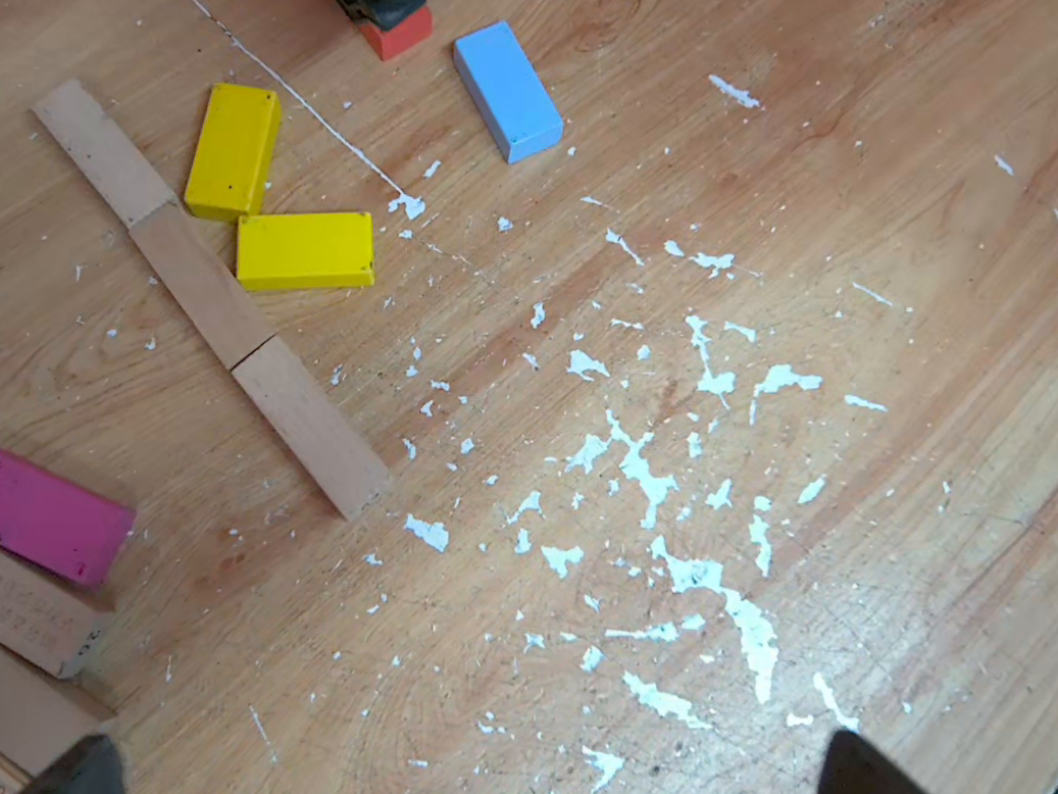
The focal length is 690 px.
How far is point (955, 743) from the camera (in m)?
0.271
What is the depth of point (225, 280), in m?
0.294
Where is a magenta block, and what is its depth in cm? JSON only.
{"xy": [20, 508], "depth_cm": 26.1}
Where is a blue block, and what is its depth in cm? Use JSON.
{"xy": [503, 83], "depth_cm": 32.5}
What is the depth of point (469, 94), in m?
0.338
